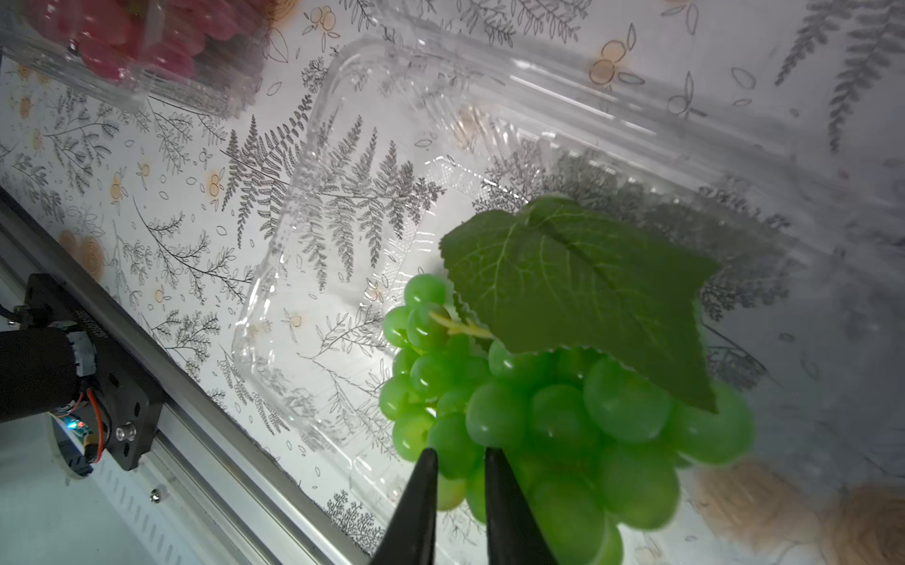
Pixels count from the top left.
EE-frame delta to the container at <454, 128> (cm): 0.2 left, 8.3 up, 10.5 forward
